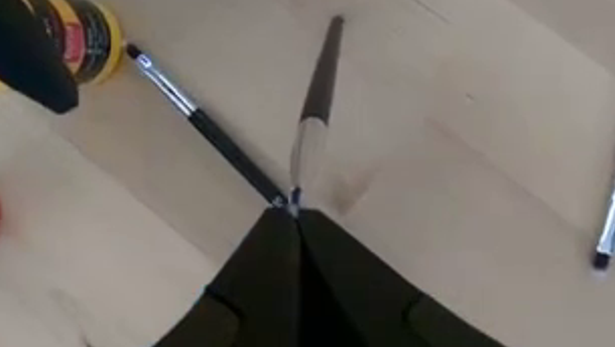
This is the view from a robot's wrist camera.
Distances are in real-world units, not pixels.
<question>I'd like to know the distance between the spot at (549,17) and the spot at (238,319).</question>
<answer>192 mm</answer>
<question>What's the distance from my viewpoint to the spot at (384,224)?</question>
<answer>244 mm</answer>
<question>Which one is more in the foreground, the spot at (238,319) or the spot at (101,216)?</question>
<answer>the spot at (238,319)</answer>
<question>How far away does the spot at (370,1) sit from the point where this was shot?</question>
<answer>232 mm</answer>
<question>Is the spot at (549,17) in excess of 100 mm from the lens?</question>
<answer>yes</answer>
<question>Depth of the spot at (255,103) from the viewer?</question>
<answer>243 mm</answer>
